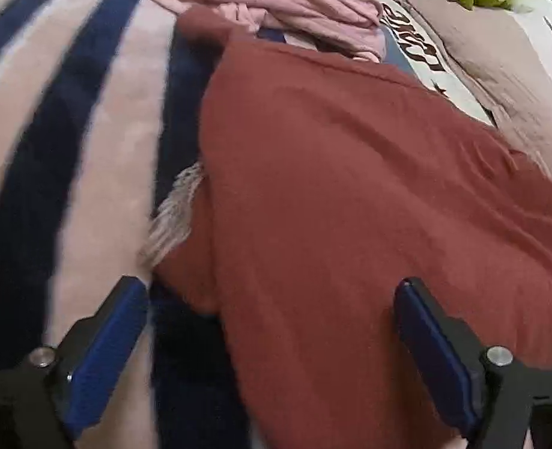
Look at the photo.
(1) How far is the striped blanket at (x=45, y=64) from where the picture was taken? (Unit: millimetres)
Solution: Approximately 165 mm.
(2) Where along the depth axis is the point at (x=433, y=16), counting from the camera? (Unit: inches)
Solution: 22.5 in or so.
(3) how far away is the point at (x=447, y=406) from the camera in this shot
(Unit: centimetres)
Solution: It's roughly 7.6 cm from the lens.
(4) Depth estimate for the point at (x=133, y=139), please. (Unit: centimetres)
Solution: Its depth is about 16.5 cm.
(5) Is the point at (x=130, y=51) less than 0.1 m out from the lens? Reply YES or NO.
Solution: NO
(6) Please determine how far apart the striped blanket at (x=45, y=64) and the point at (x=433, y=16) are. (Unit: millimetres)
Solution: Around 667 mm.
